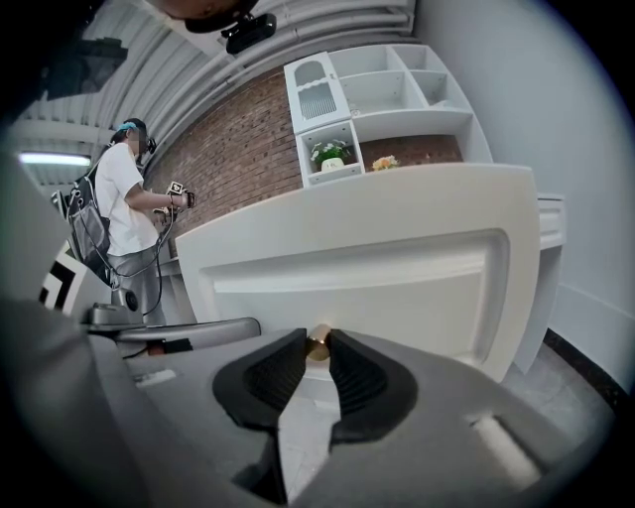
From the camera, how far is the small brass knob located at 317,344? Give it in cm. 10
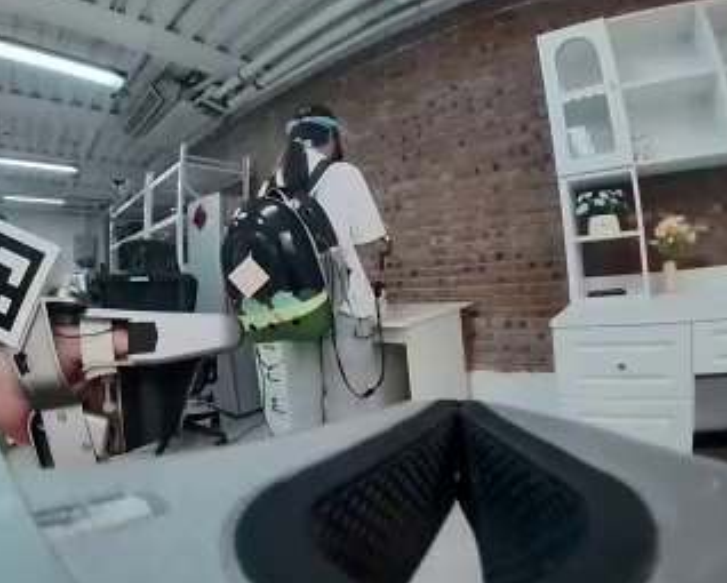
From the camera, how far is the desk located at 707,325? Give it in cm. 61
